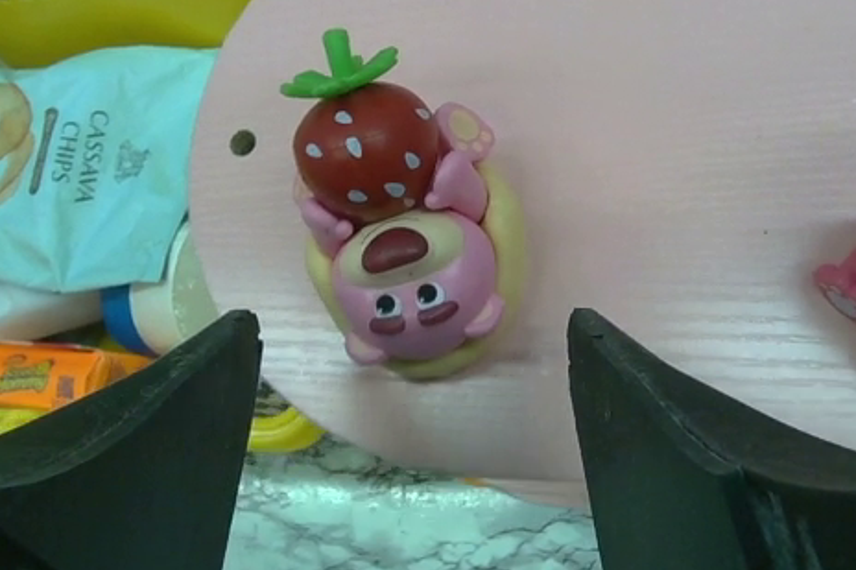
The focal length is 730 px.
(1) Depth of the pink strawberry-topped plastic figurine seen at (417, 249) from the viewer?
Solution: Approximately 5.9 inches.
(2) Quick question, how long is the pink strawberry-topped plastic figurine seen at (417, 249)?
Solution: About 2.9 inches.
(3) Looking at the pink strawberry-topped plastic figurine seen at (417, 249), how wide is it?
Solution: Best guess: 1.9 inches.
